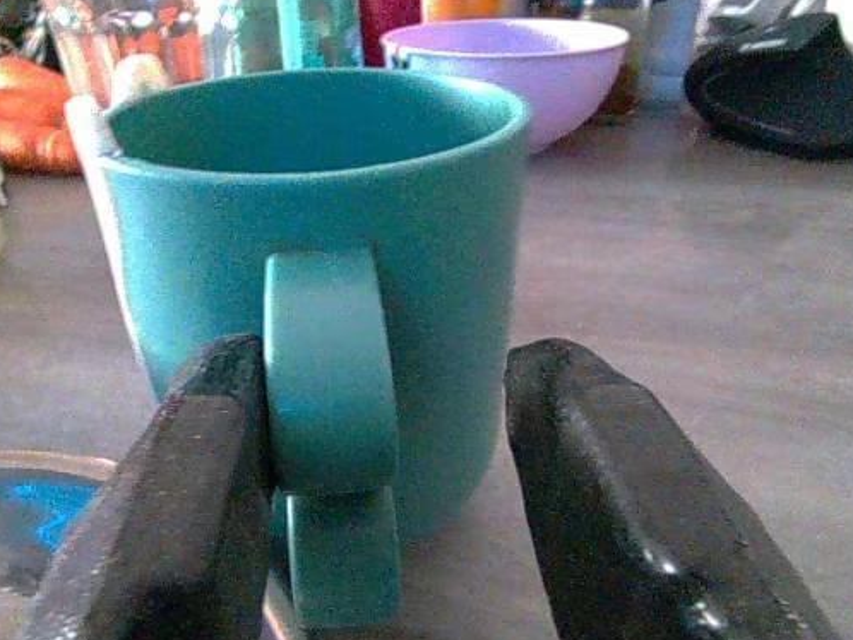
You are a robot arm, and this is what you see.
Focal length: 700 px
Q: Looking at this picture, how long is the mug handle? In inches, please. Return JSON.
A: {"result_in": 2.4}
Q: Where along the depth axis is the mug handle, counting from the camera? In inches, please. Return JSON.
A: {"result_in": 3.4}
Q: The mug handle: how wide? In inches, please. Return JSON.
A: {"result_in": 0.6}
